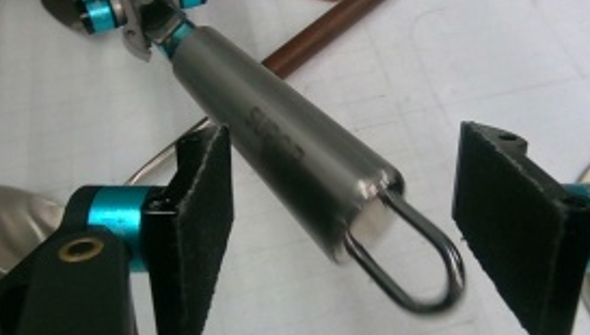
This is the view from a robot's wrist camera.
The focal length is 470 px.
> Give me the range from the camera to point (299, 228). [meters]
0.252 m
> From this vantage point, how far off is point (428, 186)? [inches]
10.4 in
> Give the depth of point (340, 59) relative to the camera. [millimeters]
303 mm
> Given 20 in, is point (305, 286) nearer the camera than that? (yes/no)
Yes
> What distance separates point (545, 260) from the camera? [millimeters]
76 mm
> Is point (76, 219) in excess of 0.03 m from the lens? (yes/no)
Yes
